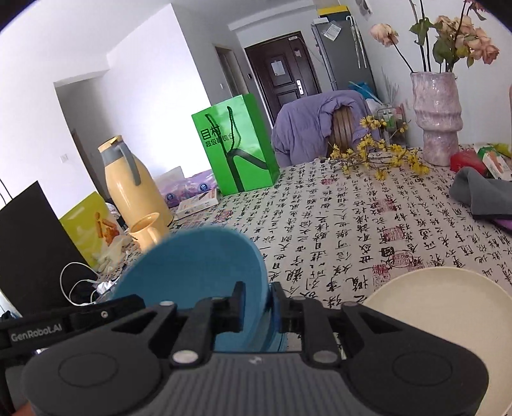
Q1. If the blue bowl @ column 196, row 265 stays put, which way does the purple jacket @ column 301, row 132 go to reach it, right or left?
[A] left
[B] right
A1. [A]

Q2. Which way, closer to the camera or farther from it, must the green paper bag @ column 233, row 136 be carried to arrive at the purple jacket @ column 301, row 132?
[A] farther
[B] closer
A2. [A]

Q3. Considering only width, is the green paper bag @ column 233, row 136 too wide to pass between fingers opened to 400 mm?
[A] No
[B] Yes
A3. [A]

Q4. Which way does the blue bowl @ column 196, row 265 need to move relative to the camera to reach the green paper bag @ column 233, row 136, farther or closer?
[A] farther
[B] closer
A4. [A]

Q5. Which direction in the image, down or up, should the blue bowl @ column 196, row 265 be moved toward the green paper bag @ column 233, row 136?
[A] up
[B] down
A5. [A]

